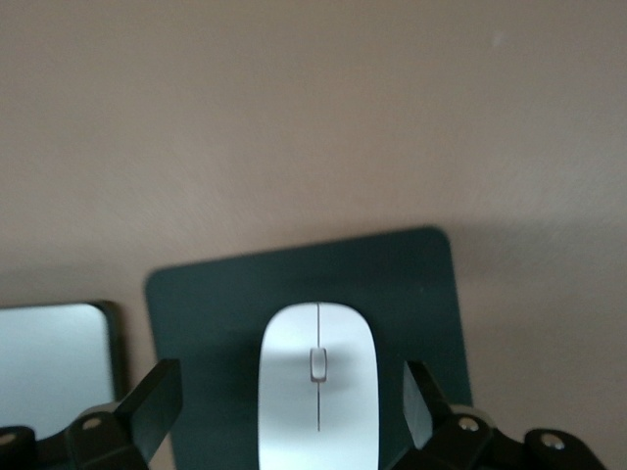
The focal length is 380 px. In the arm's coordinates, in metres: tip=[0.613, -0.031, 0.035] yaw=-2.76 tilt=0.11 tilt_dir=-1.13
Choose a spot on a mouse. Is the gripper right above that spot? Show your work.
Mouse: pixel (318, 384)
Where the gripper would land: (295, 369)
Offset right in the picture ≈ 0.011 m
Offset up in the picture ≈ -0.007 m
Picture right, in the arm's axes = (cos(yaw), sin(yaw)) = (cos(-2.76), sin(-2.76)) = (-0.928, -0.372)
Picture up, in the arm's axes = (-sin(yaw), cos(yaw)) = (0.372, -0.928)
Move = offset right · picture right + offset up · picture up = 0.011 · (-0.928, -0.372) + (-0.007) · (0.372, -0.928) = (-0.013, 0.002) m
New position = tip + move = (0.613, -0.031) + (-0.013, 0.002) = (0.600, -0.029) m
Distance to move = √((-0.013)² + 0.002²) = 0.013 m
Lined up (within 0.02 m)? 0.013 < 0.02, so yes
